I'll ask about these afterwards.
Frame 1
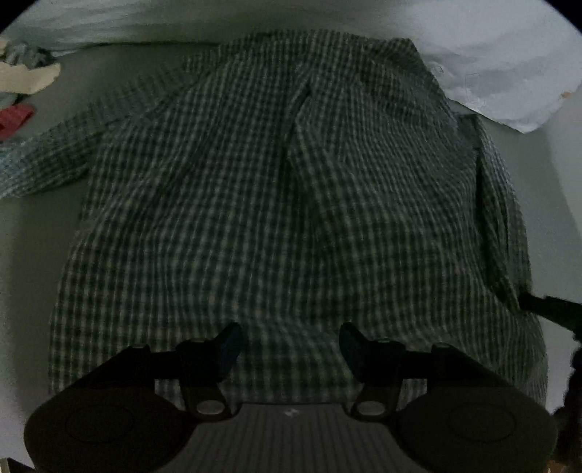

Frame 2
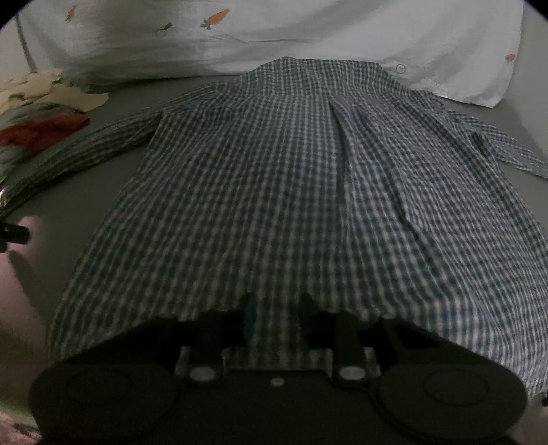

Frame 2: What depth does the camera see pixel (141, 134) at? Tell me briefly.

Pixel (141, 134) sits about 28.9cm away.

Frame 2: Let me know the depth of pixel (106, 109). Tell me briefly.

The camera is 42.5cm from pixel (106, 109).

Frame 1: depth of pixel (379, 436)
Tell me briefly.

Roughly 4.9cm from the viewpoint.

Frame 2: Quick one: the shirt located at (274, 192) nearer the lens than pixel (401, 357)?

No.

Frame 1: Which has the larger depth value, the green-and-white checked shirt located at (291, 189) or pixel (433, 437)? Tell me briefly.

The green-and-white checked shirt located at (291, 189) is farther.

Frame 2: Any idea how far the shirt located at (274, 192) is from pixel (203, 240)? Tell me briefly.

roughly 7.7cm

